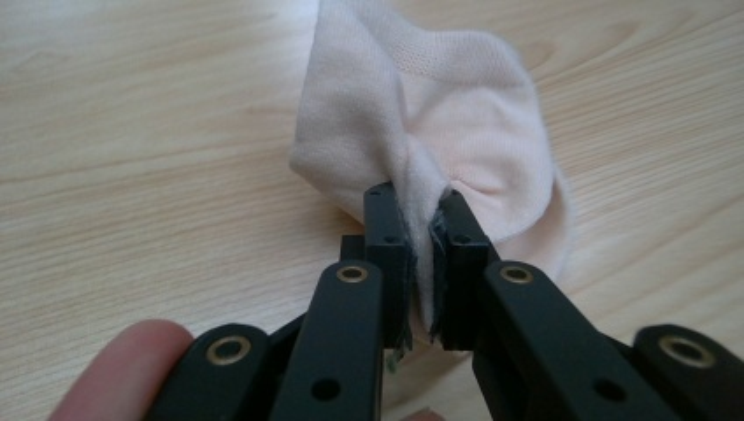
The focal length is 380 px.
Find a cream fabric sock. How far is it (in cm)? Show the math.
Pixel: (420, 118)
Opposite edges: (315, 185), (538, 101)
Span in the image = sqrt((538 - 315)^2 + (185 - 101)^2) = 238 px
Real span: about 7.2 cm
Distance = focal length * real span / span in the image = 380 * 7.2 / 238 = 11.5 cm
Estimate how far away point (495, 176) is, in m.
0.107
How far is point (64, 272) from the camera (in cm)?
11.9
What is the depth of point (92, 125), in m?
0.146
